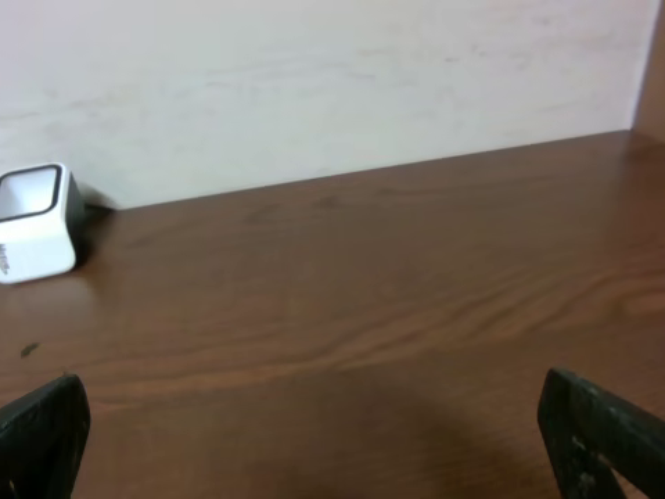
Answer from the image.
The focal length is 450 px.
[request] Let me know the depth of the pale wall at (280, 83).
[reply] 53.9 cm
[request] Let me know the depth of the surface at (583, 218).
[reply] 46.8 cm
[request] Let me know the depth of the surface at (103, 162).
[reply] 54.9 cm
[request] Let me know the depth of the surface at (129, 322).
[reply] 38.3 cm
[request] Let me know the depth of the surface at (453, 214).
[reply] 49.6 cm
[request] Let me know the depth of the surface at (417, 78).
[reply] 56.6 cm
